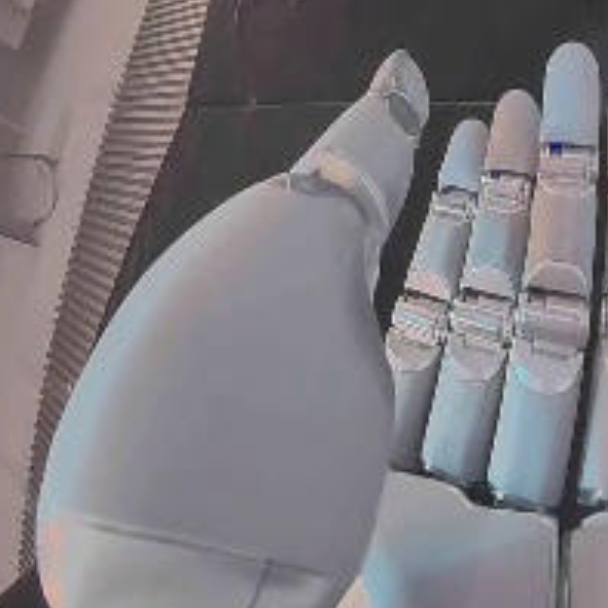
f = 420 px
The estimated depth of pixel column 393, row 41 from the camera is 0.78 m.
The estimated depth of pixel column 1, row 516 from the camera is 1.56 m.
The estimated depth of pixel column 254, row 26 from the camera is 1.06 m.
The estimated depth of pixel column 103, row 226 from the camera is 1.50 m.
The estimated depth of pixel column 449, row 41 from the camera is 0.71 m.
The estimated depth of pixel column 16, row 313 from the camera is 1.78 m.
